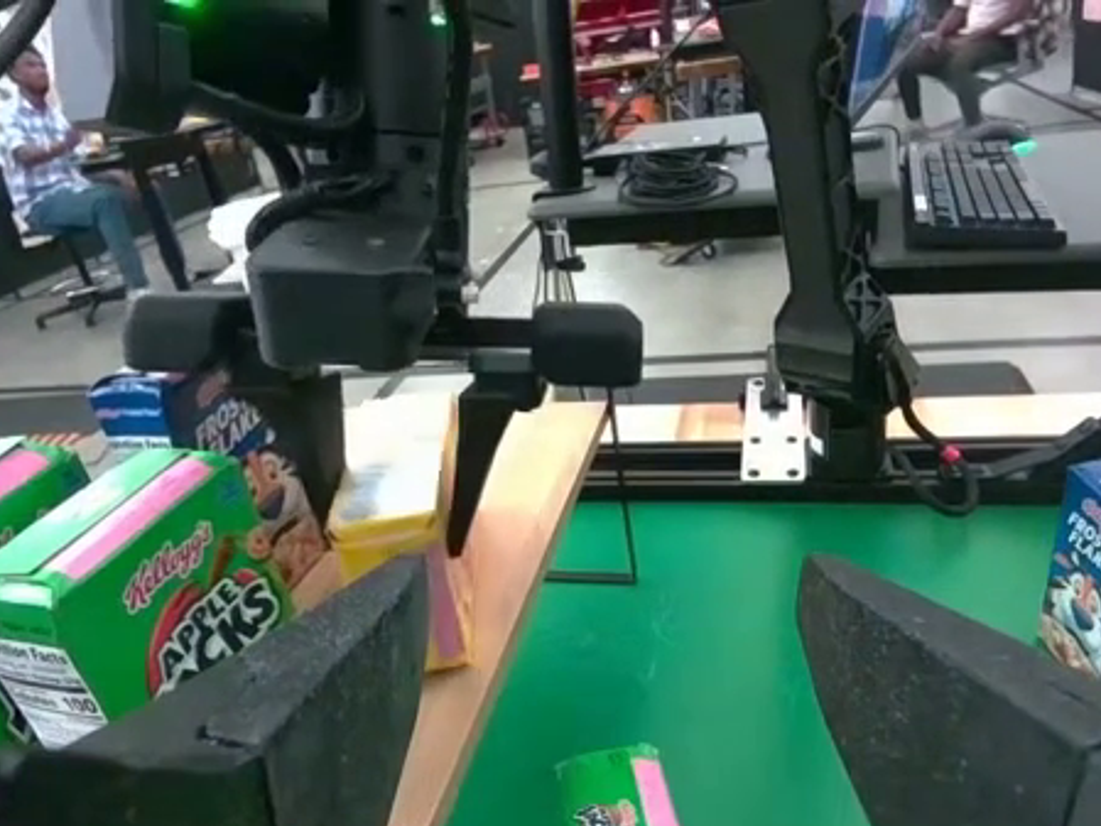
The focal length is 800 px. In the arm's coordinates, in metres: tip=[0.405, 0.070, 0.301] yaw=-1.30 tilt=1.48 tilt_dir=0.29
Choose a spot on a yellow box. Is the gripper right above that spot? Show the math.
Yellow box: at (393, 498)
Spot straight below the gripper: below the image
Offset right in the image ≈ -0.079 m
Offset up in the image ≈ 0.174 m
Image right, in the arm's axes = (cos(yaw), sin(yaw)) = (cos(-1.30), sin(-1.30)) = (0.267, -0.964)
Image up, in the arm's axes = (-sin(yaw), cos(yaw)) = (0.964, 0.267)
Move = offset right * image right + offset up * image up = -0.079 * (0.267, -0.964) + 0.174 * (0.964, 0.267) = (0.147, 0.123) m
Target = tip + move = (0.405, 0.070) + (0.147, 0.123) = (0.552, 0.193) m
Distance to move = sqrt(0.147^2 + 0.123^2) = 0.192 m
Lined up (within 0.02 m)? 0.192 >= 0.02, so no
